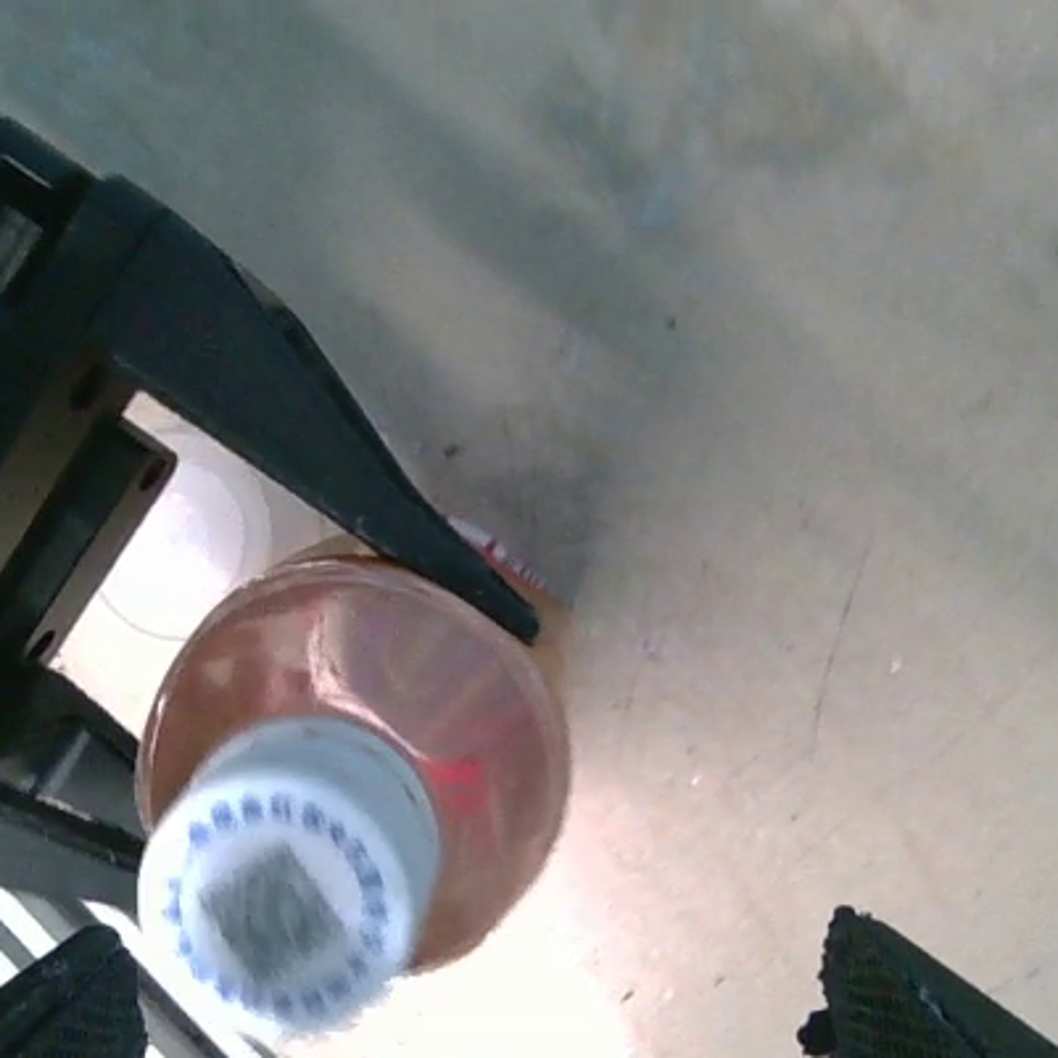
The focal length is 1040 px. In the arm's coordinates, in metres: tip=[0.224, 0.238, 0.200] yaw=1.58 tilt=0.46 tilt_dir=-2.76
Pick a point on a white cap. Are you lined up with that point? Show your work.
White cap: pixel (291, 869)
Spot straight below the gripper: (551, 826)
Error right in the image ≈ -0.020 m
Error up in the image ≈ 0.007 m (measured in the arm's xy plane; from this camera angle, the point appears below the landing spot)
Image right, in the arm's axes = (cos(yaw), sin(yaw)) = (cos(1.58), sin(1.58)) = (-0.009, 1.000)
Image up, in the arm's axes = (-sin(yaw), cos(yaw)) = (-1.000, -0.009)
Move = error right × image right + error up × image up = -0.020 × (-0.009, 1.000) + 0.007 × (-1.000, -0.009) = (-0.007, -0.020) m
Goal = tip + move = (0.224, 0.238) + (-0.007, -0.020) = (0.217, 0.218) m
Distance to move = √((-0.007)² + (-0.020)²) = 0.021 m
Lined up (within 0.02 m)? 0.021 ≥ 0.02, so no
